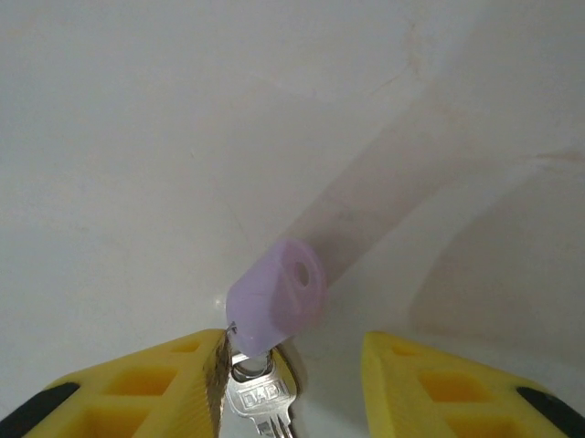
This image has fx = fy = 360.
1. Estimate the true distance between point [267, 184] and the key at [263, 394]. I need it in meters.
About 0.066 meters.
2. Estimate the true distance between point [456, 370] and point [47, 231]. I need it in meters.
About 0.160 meters.
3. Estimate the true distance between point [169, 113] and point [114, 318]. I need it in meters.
About 0.080 meters.
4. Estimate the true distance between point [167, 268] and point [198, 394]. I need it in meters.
About 0.066 meters.
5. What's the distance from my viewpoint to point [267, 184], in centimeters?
About 11.0 centimeters.
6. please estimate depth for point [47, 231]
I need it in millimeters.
About 151 millimeters.
